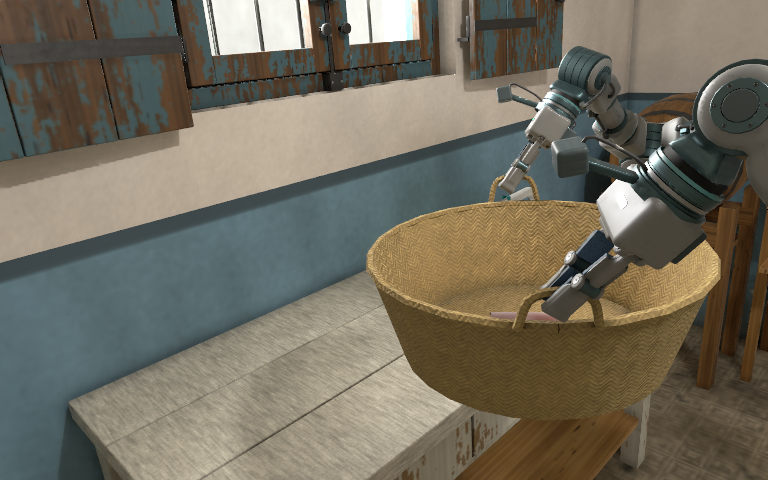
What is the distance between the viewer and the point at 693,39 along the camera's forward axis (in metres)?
2.406

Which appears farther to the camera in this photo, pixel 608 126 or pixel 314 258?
pixel 314 258

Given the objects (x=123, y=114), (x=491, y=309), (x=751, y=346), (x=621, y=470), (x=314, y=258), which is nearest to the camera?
(x=491, y=309)

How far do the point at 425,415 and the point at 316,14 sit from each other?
987 millimetres

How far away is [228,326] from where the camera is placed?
4.359ft

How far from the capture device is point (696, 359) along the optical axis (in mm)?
2471

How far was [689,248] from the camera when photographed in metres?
0.473

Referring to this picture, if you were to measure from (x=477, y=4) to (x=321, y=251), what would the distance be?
0.863 meters

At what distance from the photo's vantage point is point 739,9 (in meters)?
2.262

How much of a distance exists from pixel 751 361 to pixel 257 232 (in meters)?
2.060

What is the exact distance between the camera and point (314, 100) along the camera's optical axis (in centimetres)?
138.4

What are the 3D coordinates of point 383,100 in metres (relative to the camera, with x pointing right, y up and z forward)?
(-0.001, 0.383, 1.548)

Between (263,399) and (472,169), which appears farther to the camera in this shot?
(472,169)

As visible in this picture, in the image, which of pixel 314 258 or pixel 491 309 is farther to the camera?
pixel 314 258

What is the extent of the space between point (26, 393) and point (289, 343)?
1.637 ft

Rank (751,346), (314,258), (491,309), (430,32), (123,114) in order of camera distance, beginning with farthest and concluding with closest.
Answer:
1. (751,346)
2. (430,32)
3. (314,258)
4. (123,114)
5. (491,309)

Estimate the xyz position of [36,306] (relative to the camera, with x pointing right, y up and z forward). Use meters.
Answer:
(-0.634, -0.121, 1.028)

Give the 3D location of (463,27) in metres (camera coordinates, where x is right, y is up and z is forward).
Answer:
(0.244, 0.652, 1.729)

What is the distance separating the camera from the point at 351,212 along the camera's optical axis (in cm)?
154.1

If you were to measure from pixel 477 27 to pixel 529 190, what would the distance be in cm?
51.7

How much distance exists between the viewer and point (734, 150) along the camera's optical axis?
40.6 centimetres

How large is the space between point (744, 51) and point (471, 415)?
2.120 metres

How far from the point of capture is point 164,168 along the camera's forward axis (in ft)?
3.772
